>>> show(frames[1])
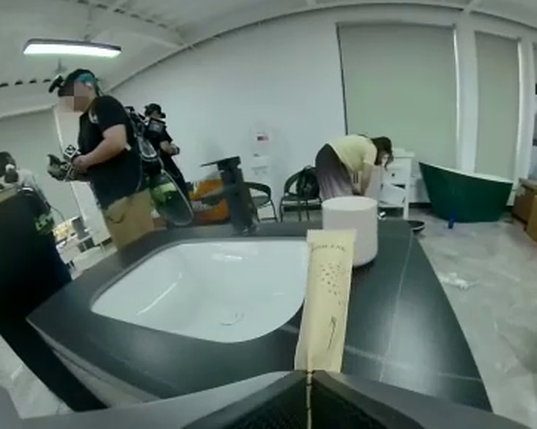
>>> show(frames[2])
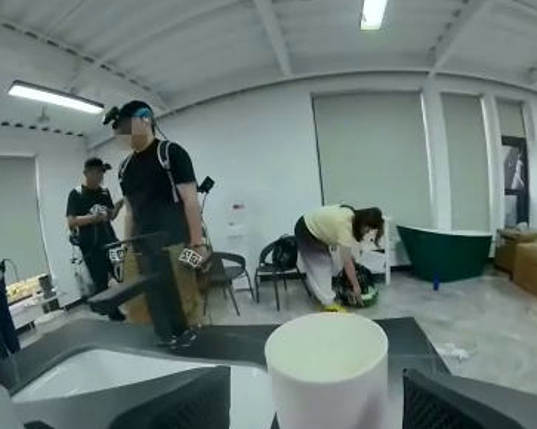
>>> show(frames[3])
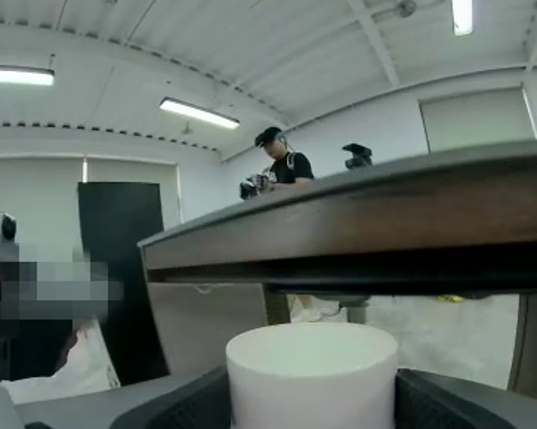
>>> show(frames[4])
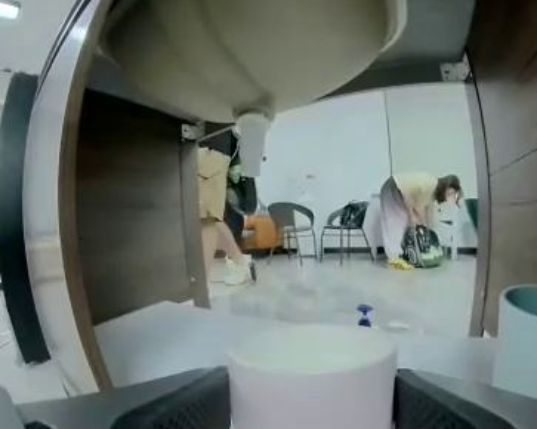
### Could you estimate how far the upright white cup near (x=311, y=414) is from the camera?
Approximately 0.06 metres

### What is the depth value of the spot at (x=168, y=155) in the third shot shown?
Approximately 4.37 metres

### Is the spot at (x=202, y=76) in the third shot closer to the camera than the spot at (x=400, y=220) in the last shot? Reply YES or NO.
NO

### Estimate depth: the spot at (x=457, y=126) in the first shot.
Approximately 2.32 metres

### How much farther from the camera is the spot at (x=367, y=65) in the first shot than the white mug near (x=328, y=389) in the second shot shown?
2.46 metres

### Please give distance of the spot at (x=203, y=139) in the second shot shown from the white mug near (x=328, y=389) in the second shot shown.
Approximately 3.55 metres

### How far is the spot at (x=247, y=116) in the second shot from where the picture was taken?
Approximately 3.14 metres

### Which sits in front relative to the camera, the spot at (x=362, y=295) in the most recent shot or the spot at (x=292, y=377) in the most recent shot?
The spot at (x=292, y=377) in the most recent shot

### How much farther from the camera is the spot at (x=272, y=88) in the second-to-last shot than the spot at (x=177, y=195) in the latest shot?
2.46 metres

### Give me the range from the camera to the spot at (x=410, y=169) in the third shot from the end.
Approximately 2.69 metres

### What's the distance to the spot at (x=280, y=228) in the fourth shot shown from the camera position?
Approximately 2.41 metres

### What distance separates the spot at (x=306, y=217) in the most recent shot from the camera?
Approximately 2.58 metres

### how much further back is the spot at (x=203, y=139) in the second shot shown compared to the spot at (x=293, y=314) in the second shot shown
Approximately 1.35 metres

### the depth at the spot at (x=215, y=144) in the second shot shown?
Approximately 3.26 metres

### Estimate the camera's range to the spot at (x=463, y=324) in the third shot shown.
Approximately 1.02 metres

